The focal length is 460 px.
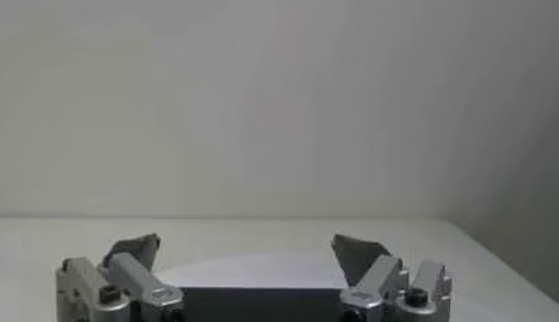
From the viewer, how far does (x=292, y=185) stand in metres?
0.619

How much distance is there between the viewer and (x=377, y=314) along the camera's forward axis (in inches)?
5.96

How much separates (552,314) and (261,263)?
261 millimetres

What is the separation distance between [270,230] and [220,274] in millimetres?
132

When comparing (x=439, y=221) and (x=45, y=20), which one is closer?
(x=45, y=20)

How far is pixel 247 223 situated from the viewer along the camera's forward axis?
23.70 inches

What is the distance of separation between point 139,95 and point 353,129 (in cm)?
27.9

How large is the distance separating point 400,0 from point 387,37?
1.81 inches

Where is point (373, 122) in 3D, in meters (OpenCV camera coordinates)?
(0.118, -0.051, 0.611)

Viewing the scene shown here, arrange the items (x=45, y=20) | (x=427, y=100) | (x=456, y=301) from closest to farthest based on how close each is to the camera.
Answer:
(x=456, y=301) → (x=45, y=20) → (x=427, y=100)

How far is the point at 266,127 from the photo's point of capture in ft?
1.954

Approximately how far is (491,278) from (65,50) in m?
0.542

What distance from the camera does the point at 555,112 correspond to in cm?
63.7

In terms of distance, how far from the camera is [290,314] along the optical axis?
0.152m

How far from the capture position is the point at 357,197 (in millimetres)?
635

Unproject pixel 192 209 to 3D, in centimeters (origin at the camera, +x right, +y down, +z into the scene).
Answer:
(-11.7, 6.5, 61.2)

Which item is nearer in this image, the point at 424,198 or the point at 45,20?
the point at 45,20

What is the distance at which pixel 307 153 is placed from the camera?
2.004ft

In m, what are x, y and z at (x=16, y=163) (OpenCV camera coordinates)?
(-0.345, 0.004, 0.570)

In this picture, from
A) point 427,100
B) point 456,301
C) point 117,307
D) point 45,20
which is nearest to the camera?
point 117,307

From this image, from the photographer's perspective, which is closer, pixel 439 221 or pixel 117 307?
pixel 117 307

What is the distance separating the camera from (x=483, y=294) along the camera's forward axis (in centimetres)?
46.0

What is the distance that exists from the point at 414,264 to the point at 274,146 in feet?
0.707
